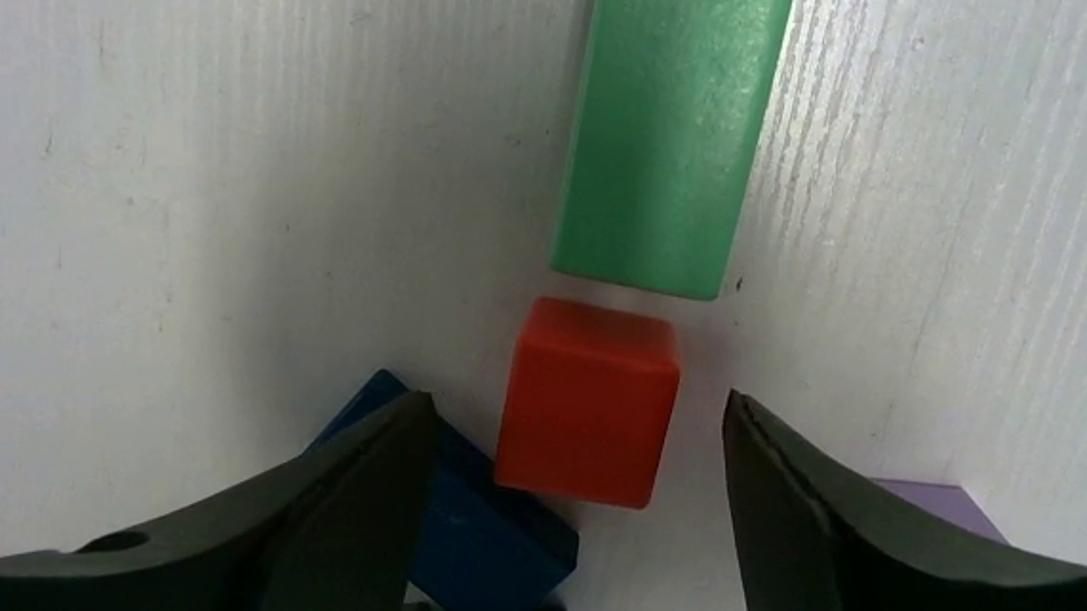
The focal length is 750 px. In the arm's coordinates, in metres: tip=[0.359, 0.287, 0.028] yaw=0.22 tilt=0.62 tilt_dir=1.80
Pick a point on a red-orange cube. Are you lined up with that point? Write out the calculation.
Red-orange cube: at (594, 383)
Going straight down, the gripper lands at: (578, 412)
Offset right in the picture: about 0.004 m
Offset up in the picture: about 0.011 m
Picture right, in the arm's axes = (cos(yaw), sin(yaw)) = (cos(0.22), sin(0.22)) = (0.976, 0.218)
Picture up, in the arm's axes = (-sin(yaw), cos(yaw)) = (-0.218, 0.976)
Move = offset right * picture right + offset up * picture up = 0.004 * (0.976, 0.218) + 0.011 * (-0.218, 0.976) = (0.002, 0.012) m
Goal = tip + move = (0.359, 0.287) + (0.002, 0.012) = (0.361, 0.299) m
Length of the move = sqrt(0.002^2 + 0.012^2) = 0.012 m
Lined up (within 0.02 m)? 0.012 < 0.02, so yes
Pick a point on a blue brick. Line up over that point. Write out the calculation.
Blue brick: at (492, 551)
Going straight down, the gripper lands at: (578, 412)
Offset right in the picture: about -0.019 m
Offset up in the picture: about -0.033 m
Picture right, in the arm's axes = (cos(yaw), sin(yaw)) = (cos(0.22), sin(0.22)) = (0.976, 0.218)
Picture up, in the arm's axes = (-sin(yaw), cos(yaw)) = (-0.218, 0.976)
Move = offset right * picture right + offset up * picture up = -0.019 * (0.976, 0.218) + (-0.033) * (-0.218, 0.976) = (-0.011, -0.036) m
Goal = tip + move = (0.359, 0.287) + (-0.011, -0.036) = (0.348, 0.251) m
Length of the move = sqrt((-0.011)^2 + (-0.036)^2) = 0.038 m
Lined up to begin with (within 0.02 m)? 0.038 >= 0.02, so no
